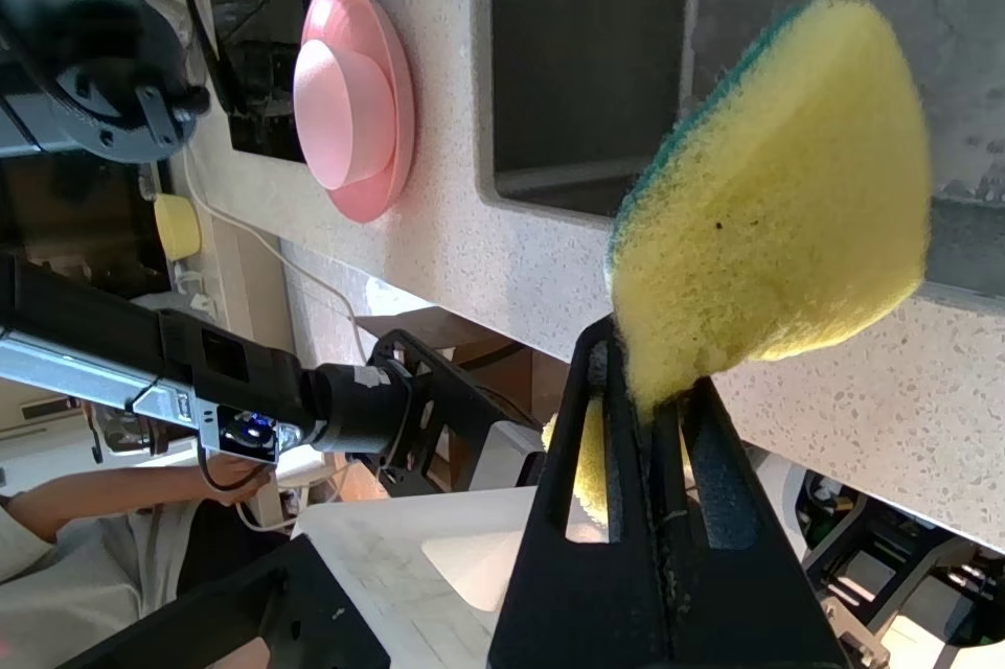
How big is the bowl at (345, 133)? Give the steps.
Real size ≈ 10.4 cm
Edges: (339, 49), (350, 183)
Apparent size = √((350 - 339)² + (183 - 49)²) = 134 px
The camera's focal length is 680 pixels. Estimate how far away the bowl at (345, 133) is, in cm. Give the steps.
Distance from the camera = focal length · real size / apparent size = 680 · 10.4 / 134 = 52.8 cm
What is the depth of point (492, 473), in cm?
57.6
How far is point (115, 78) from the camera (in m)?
0.327
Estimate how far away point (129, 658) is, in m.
0.285
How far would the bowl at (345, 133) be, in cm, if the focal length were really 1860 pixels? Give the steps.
Distance from the camera = focal length · real size / apparent size = 1860 · 10.4 / 134 = 144.4 cm
